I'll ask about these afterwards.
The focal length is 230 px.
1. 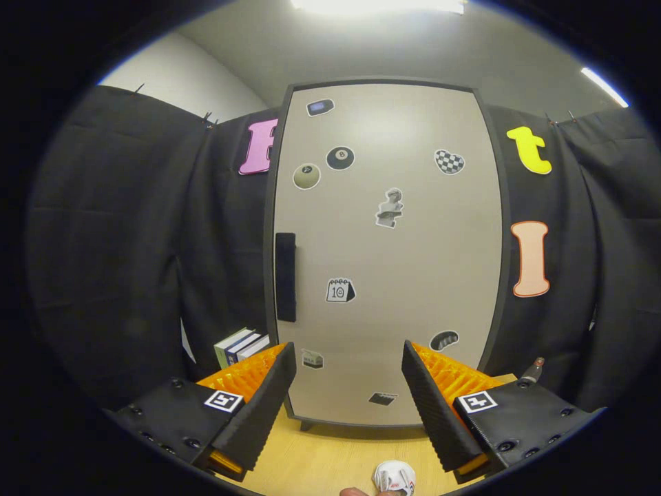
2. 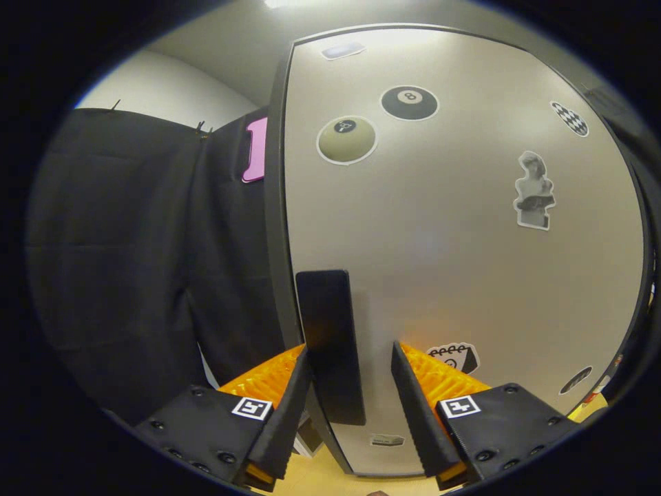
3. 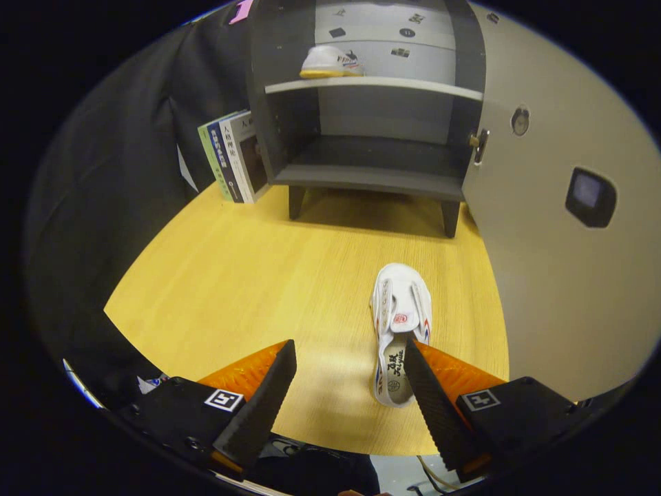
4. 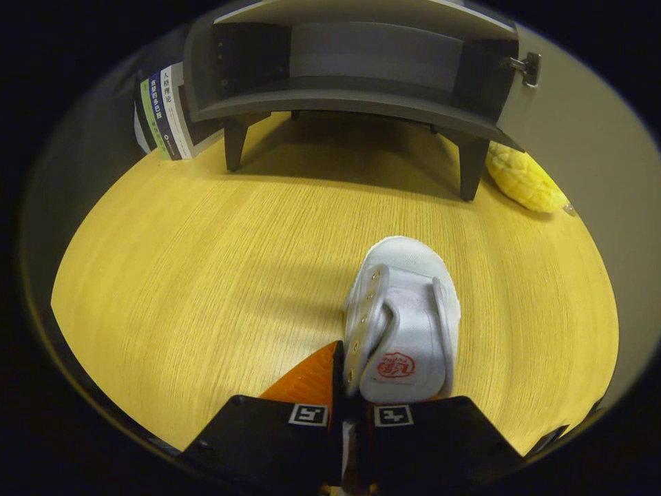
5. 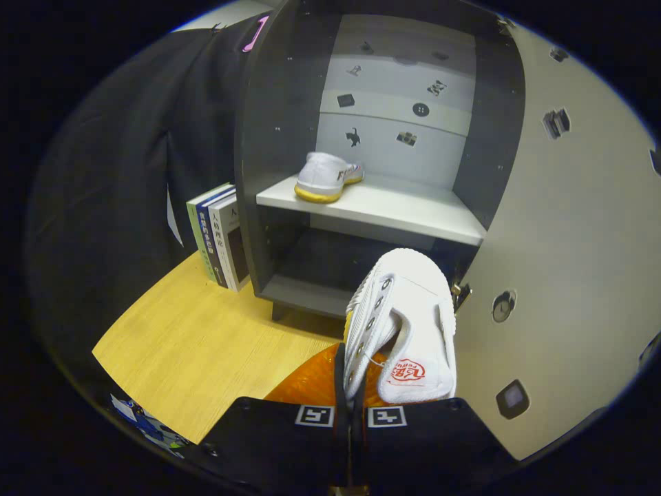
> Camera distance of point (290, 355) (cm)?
40.8
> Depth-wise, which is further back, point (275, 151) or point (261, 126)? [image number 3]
point (275, 151)
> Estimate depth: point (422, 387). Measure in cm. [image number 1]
9.1
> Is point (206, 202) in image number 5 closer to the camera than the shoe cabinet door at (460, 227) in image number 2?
No.
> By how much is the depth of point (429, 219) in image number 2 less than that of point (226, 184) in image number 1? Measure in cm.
72.5
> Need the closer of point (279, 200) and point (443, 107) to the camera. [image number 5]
point (279, 200)
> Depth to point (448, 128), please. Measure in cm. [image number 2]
12.8
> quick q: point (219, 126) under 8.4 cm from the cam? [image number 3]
No.
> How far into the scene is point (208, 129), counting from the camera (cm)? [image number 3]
13.3
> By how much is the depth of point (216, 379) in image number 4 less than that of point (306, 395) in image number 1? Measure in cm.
21.8
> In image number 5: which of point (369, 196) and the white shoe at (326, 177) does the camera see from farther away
point (369, 196)
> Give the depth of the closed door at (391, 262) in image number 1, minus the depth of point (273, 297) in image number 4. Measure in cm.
12.3
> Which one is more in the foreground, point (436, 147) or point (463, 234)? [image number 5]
point (463, 234)
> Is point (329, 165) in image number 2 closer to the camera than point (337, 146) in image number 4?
Yes.
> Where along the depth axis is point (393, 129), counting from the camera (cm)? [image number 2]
14.2
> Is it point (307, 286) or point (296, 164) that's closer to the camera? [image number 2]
point (307, 286)
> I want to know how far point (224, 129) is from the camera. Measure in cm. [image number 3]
13.2
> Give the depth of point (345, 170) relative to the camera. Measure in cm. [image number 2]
15.4
